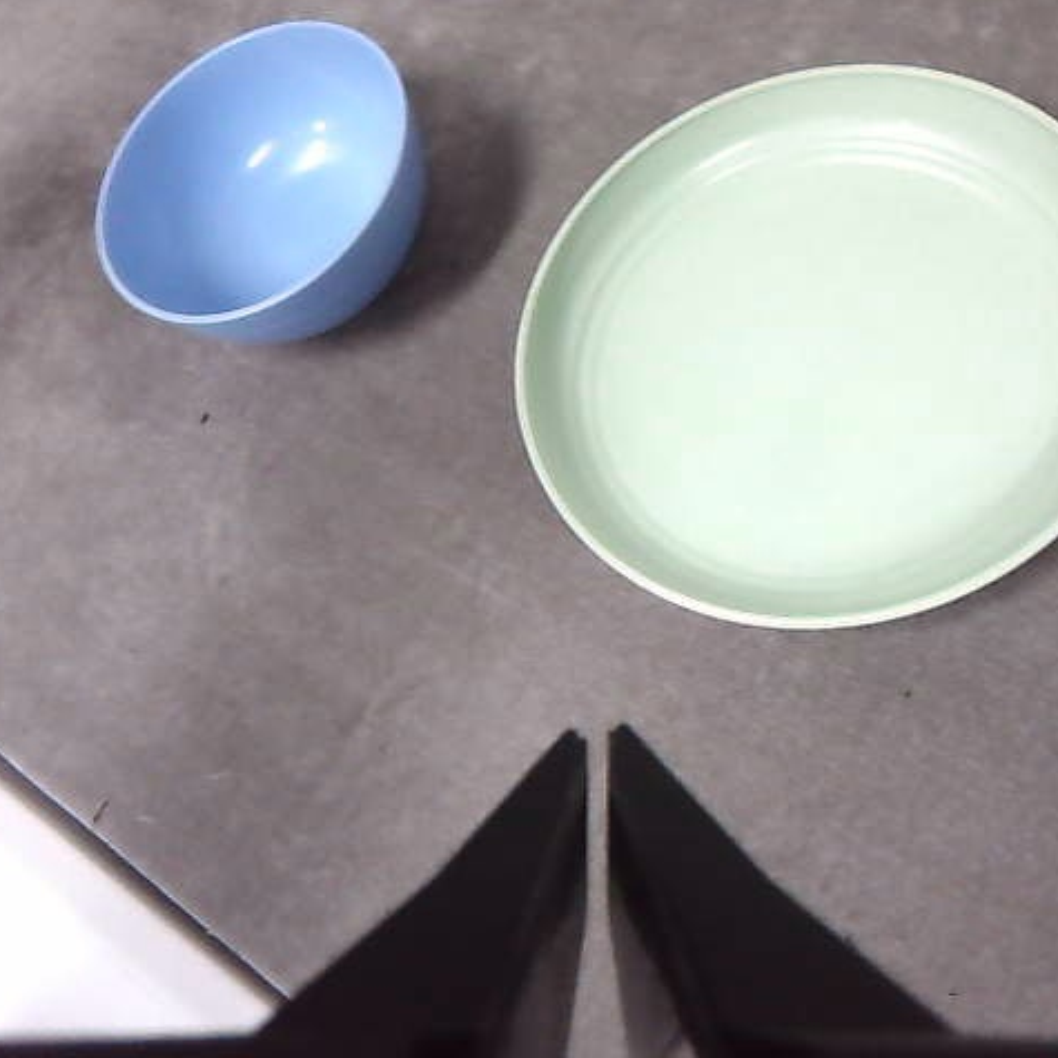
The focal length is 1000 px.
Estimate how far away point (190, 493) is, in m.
0.409
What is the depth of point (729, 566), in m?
0.323
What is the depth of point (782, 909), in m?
0.080
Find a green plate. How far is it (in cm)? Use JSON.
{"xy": [838, 344], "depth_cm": 34.0}
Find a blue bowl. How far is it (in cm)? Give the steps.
Pixel: (259, 179)
Edge pixels: (101, 181), (424, 181)
Apparent size = 424 - 101 = 323 px
Actual size: about 13.1 cm
Distance = focal length * actual size / apparent size = 1000 * 13.1 / 323 = 40.6 cm
